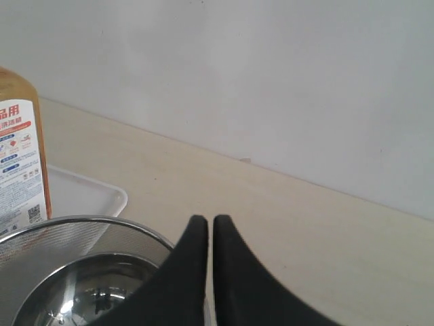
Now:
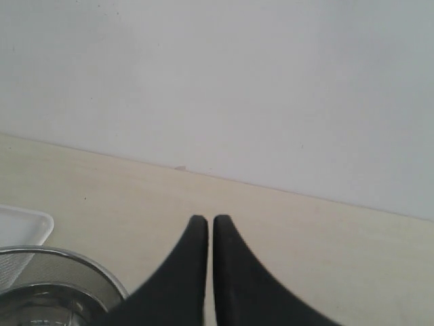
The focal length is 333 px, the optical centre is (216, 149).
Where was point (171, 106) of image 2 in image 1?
[244, 97]
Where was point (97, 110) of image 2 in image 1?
[172, 96]
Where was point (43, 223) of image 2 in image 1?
[118, 197]
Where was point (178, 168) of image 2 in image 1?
[243, 159]
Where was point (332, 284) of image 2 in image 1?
[401, 301]
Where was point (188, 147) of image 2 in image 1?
[256, 140]
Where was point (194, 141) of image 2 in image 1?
[263, 134]
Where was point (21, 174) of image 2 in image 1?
[101, 149]
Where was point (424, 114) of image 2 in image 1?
out of view
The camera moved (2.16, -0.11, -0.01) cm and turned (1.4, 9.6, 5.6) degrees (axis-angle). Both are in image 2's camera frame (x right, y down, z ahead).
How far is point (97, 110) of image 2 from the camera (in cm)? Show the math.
In image 1: (172, 96)
Lens distortion: small
Without the rotation = (172, 96) rotated by (-1.4, -9.6, -5.6) degrees = (109, 110)
Shift in x = 109 - 97 = 12 px
Pixels from centre = 109 - 216 = -107 px
Depth = (focal length * move right - pixels from centre * move ahead) / shift = (333 * 2.16 - (-107) * (-0.01)) / 12 = (719.28 - 1.07) / 12 = 718.21 / 12 = 59.9 cm
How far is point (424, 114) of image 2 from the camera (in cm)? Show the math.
In image 1: out of view, so can't triangulate
Depth by eye ≈ 52.8 cm
